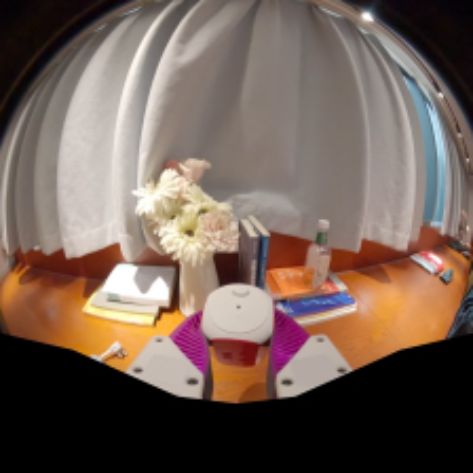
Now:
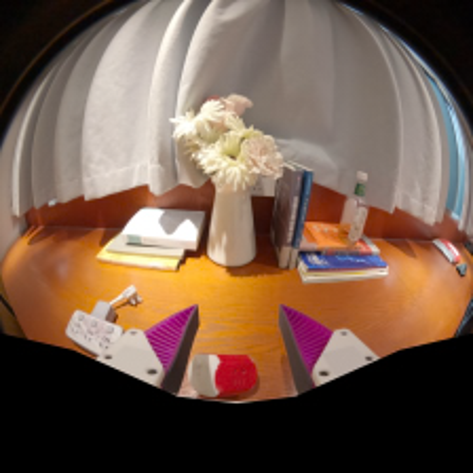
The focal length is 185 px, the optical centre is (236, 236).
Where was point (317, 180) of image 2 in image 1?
[279, 230]
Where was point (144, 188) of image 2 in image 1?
[118, 247]
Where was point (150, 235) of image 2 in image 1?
[127, 294]
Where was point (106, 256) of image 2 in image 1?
[91, 310]
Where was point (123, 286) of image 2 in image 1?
[109, 341]
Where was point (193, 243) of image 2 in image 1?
[165, 301]
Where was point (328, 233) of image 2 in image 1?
[293, 279]
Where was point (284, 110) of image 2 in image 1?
[244, 164]
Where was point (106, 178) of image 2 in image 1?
[83, 239]
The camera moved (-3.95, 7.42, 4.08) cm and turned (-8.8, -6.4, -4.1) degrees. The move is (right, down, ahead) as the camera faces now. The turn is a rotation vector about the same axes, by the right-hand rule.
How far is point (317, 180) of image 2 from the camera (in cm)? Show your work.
Same point in image 1: (279, 230)
Lens distortion: too large to triangulate
Depth by eye ~ 49.3 cm
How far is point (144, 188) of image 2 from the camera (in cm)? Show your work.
Same point in image 1: (118, 247)
Lens distortion: too large to triangulate
Depth by eye ~ 54.3 cm
